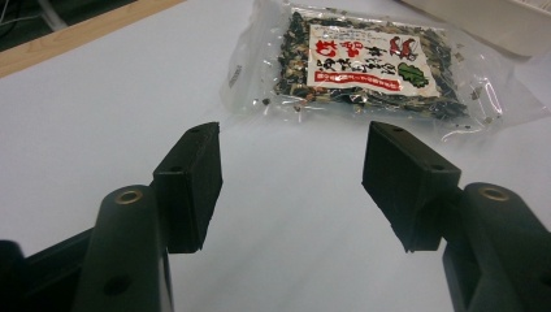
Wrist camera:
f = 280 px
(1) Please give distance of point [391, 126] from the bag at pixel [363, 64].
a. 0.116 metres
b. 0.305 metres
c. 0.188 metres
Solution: c. 0.188 metres
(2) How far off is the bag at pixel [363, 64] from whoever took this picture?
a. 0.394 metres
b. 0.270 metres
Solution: b. 0.270 metres
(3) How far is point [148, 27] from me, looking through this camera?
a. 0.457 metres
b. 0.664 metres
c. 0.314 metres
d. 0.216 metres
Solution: c. 0.314 metres
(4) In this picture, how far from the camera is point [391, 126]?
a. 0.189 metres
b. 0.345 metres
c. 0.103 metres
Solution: c. 0.103 metres
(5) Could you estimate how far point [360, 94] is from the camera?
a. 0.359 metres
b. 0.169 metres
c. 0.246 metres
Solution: c. 0.246 metres
